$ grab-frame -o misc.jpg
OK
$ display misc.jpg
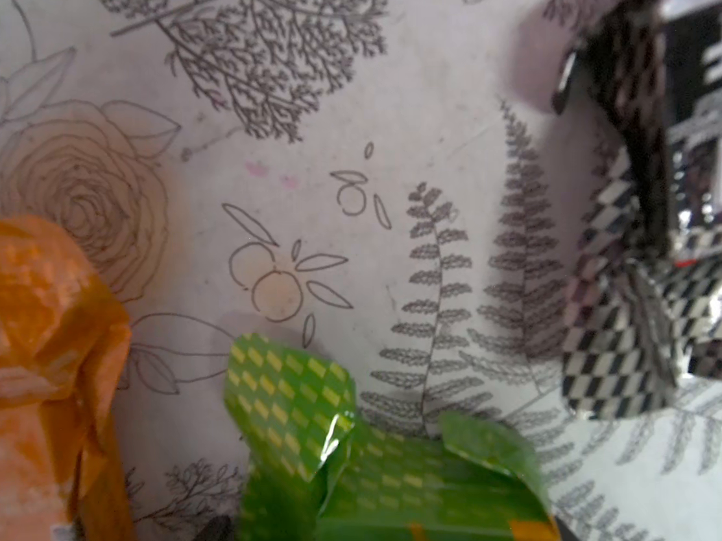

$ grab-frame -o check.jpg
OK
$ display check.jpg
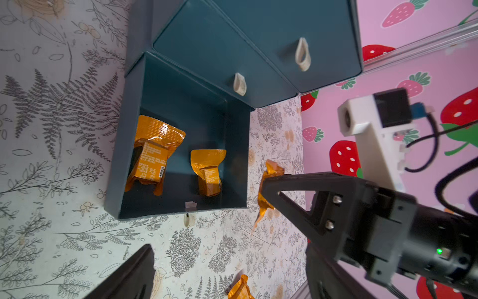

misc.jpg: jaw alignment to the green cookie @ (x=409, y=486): Right by 0.3 cm / up by 2.2 cm.
